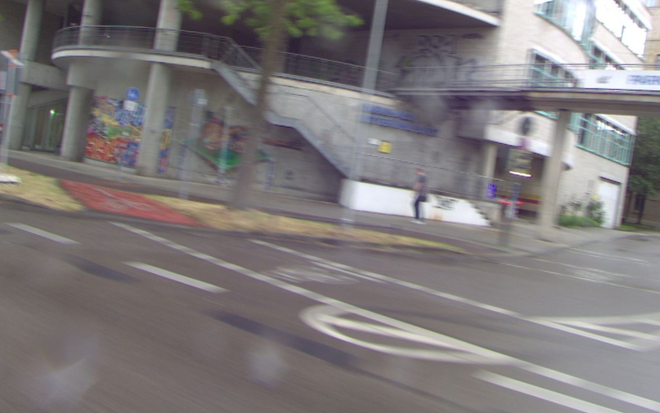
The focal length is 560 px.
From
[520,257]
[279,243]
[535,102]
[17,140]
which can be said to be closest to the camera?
[279,243]

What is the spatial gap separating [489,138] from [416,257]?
43.8 feet

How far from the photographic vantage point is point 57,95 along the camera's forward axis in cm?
3740

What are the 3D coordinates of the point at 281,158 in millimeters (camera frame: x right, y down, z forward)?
(-1981, -1949, 23413)

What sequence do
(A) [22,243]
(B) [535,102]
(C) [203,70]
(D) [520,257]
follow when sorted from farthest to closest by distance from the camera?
(C) [203,70]
(B) [535,102]
(D) [520,257]
(A) [22,243]

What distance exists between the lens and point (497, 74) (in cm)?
2337

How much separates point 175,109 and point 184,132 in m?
1.07

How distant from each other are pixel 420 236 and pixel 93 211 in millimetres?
8039

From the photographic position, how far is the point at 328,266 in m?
9.45

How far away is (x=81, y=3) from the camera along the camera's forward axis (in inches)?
1318

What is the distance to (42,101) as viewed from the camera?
35.5 metres

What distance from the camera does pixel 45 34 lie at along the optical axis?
127 feet

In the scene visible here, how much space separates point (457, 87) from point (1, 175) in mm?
17493

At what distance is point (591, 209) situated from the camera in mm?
37751

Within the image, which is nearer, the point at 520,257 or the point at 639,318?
the point at 639,318

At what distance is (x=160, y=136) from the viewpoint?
2358 centimetres

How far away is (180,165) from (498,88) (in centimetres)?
1365

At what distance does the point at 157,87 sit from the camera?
2328cm

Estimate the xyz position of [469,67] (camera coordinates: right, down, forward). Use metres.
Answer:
(5.47, -5.22, 21.08)

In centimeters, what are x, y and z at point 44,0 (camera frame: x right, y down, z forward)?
(-1596, -1117, 3253)

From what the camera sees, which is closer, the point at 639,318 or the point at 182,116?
the point at 639,318

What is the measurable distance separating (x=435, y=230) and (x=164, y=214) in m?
8.55

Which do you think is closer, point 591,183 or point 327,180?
point 327,180
